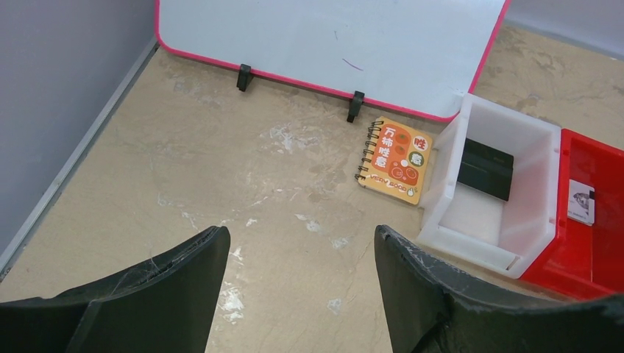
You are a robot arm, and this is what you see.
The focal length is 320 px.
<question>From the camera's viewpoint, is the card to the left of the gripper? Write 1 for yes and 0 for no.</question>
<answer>0</answer>
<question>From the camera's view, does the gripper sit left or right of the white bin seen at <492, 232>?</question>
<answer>Left.</answer>
